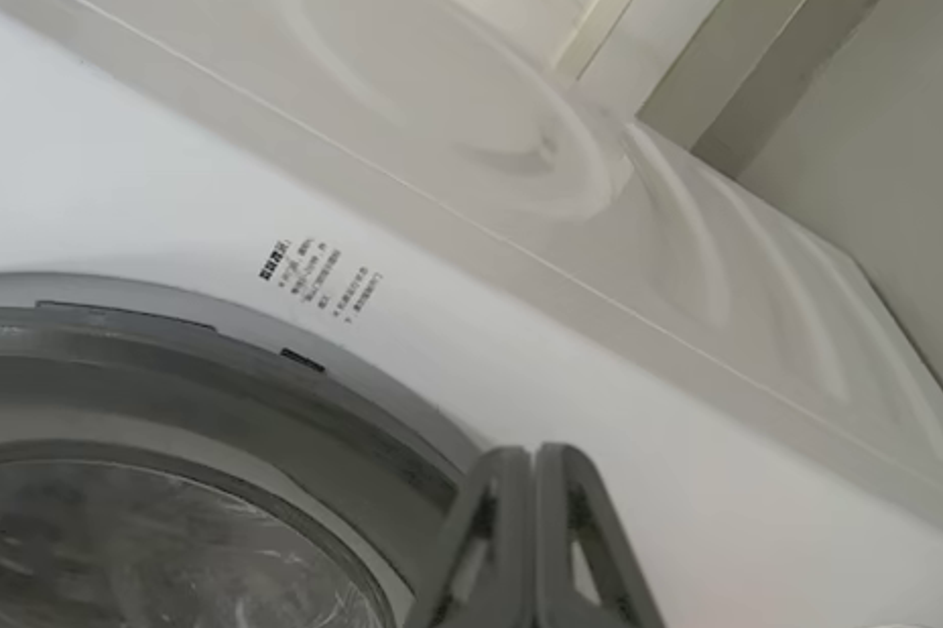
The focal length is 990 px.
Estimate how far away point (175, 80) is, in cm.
41.3
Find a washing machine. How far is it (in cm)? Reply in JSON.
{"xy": [27, 246], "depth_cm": 42.1}
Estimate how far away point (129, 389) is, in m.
0.411
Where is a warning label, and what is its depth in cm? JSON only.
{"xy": [316, 277], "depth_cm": 42.7}
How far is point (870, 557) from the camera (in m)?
0.509
